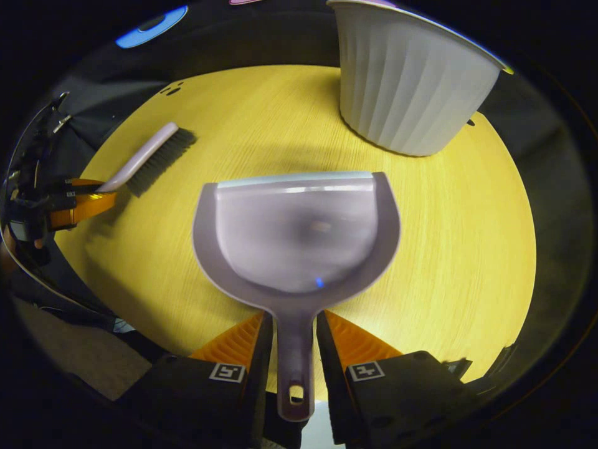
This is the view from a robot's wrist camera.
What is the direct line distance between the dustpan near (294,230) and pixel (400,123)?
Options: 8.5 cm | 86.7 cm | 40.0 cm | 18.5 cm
18.5 cm
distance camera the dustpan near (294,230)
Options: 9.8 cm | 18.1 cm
18.1 cm
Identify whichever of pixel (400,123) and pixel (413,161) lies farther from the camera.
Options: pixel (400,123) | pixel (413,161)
pixel (413,161)
